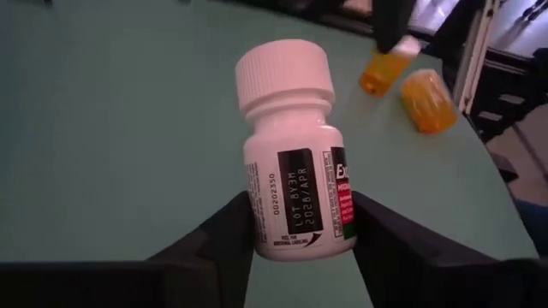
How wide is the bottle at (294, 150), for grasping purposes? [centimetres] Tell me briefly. Best guess: 3.3 centimeters.
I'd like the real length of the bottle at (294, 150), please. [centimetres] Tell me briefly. Around 7.1 centimeters long.
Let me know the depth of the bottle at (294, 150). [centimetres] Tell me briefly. About 8.6 centimeters.
